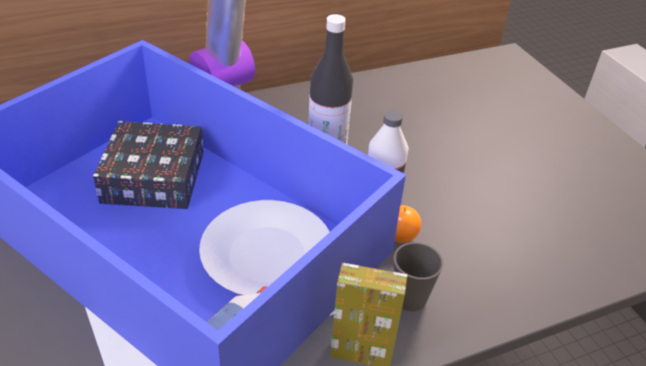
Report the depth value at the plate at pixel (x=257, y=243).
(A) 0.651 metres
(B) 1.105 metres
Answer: (B)
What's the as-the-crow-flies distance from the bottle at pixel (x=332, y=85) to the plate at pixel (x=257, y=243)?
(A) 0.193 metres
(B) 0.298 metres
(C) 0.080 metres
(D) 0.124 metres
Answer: (B)
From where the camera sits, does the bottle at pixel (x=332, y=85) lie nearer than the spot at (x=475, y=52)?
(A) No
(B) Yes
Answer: (B)
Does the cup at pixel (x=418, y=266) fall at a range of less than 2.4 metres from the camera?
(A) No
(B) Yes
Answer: (B)
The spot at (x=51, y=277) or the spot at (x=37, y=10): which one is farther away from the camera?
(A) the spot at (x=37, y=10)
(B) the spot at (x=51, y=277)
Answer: (A)
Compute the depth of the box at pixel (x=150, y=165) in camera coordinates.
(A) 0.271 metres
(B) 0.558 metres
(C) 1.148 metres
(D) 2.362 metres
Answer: (C)
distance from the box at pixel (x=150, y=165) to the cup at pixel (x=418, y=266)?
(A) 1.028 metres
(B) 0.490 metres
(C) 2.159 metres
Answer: (B)
